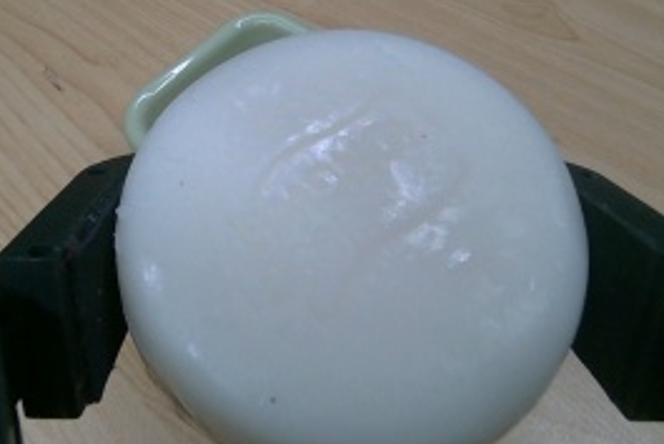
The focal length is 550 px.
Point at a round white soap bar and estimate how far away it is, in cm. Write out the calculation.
Position in the image: (352, 239)
Edge pixels: (119, 250), (585, 250)
Span in the image = 585 − 119 = 466 px
True span ≈ 6.4 cm
Depth = focal length × true span / span in the image = 550 × 6.4 / 466 = 7.6 cm
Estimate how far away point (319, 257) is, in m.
0.070
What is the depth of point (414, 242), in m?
0.071
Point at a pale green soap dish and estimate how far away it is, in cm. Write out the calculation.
Position in the image: (264, 26)
Edge pixels: (126, 121), (285, 16)
Span in the image = √((285 − 126)² + (121 − 16)²) = 191 px
True span ≈ 7.8 cm
Depth = focal length × true span / span in the image = 550 × 7.8 / 191 = 22.5 cm
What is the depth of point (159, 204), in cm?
7.5
